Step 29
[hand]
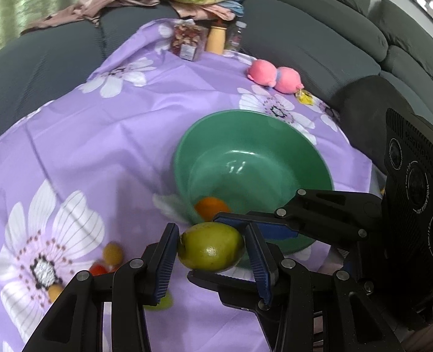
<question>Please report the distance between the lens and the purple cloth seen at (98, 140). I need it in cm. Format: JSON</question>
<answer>{"value_cm": 26.5}</answer>
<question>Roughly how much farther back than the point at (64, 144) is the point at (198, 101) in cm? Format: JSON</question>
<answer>{"value_cm": 10.8}</answer>
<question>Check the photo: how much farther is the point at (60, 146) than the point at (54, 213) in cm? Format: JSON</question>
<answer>{"value_cm": 7.9}</answer>
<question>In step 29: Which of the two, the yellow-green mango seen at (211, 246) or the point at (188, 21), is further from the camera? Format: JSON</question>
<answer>{"value": "point at (188, 21)"}</answer>
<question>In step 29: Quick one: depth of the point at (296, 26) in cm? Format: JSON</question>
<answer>{"value_cm": 51.4}</answer>
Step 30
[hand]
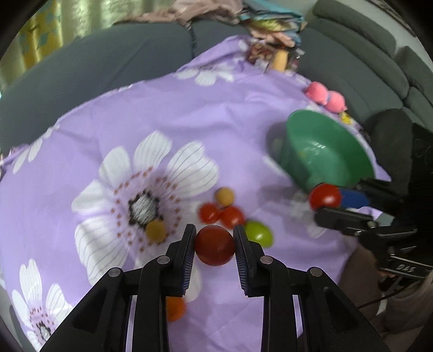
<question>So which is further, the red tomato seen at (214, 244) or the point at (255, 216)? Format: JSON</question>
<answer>{"value": "point at (255, 216)"}</answer>
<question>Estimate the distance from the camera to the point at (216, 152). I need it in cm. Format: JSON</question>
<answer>{"value_cm": 24.6}</answer>
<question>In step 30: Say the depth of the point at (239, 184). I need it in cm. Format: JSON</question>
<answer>{"value_cm": 23.6}</answer>
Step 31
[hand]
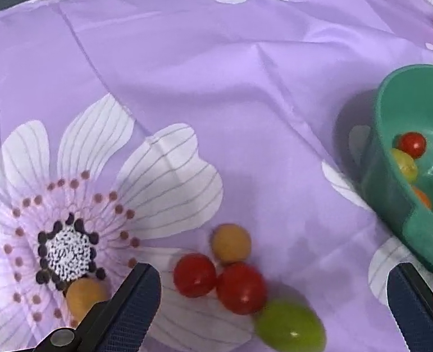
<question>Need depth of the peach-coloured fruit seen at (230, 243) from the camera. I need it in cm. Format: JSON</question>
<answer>{"value_cm": 21.7}</answer>
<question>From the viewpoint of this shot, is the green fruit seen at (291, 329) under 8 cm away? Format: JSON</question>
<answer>{"value": false}</answer>
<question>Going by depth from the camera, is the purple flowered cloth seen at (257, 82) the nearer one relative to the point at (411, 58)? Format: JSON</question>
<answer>{"value": true}</answer>
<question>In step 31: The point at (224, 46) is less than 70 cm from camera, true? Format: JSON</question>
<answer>{"value": true}</answer>
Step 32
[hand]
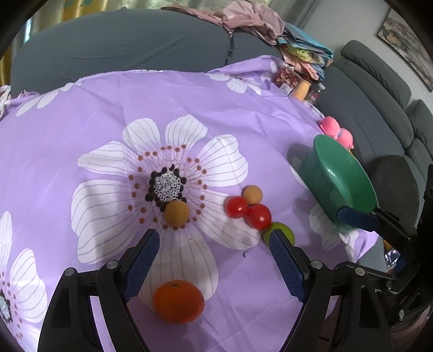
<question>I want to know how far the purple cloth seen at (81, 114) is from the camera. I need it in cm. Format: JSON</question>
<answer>{"value_cm": 19.4}</answer>
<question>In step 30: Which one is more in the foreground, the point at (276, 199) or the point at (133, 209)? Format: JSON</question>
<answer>{"value": "point at (133, 209)"}</answer>
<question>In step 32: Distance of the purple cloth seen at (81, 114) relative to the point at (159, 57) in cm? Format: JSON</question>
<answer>{"value_cm": 31.1}</answer>
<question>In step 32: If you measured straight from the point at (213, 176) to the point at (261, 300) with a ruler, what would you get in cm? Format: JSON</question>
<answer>{"value_cm": 15.9}</answer>
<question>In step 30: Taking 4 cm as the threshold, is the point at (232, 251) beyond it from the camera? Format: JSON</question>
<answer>{"value": true}</answer>
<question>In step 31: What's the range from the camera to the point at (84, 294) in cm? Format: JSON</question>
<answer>{"value_cm": 18.9}</answer>
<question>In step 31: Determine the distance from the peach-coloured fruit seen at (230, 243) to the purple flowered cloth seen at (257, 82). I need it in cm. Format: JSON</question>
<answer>{"value_cm": 17.1}</answer>
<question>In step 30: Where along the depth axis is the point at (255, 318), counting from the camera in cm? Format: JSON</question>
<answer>{"value_cm": 14.5}</answer>
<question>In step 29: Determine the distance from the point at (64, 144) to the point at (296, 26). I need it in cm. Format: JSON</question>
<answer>{"value_cm": 82.8}</answer>
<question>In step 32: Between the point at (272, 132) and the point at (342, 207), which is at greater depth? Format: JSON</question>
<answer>{"value": "point at (272, 132)"}</answer>
